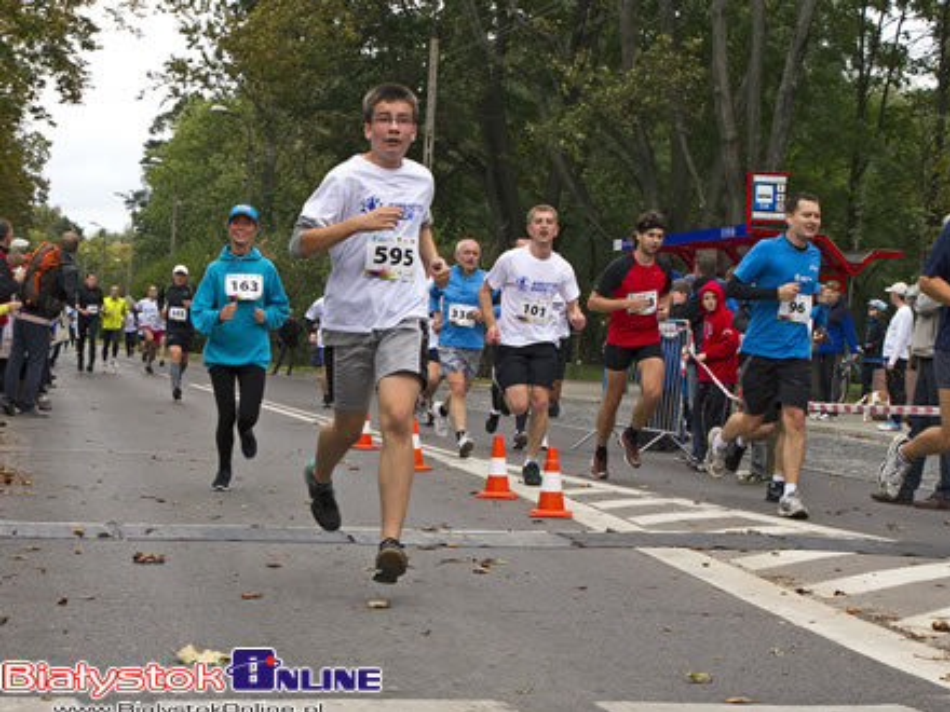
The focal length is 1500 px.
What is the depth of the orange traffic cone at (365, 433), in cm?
1372.7
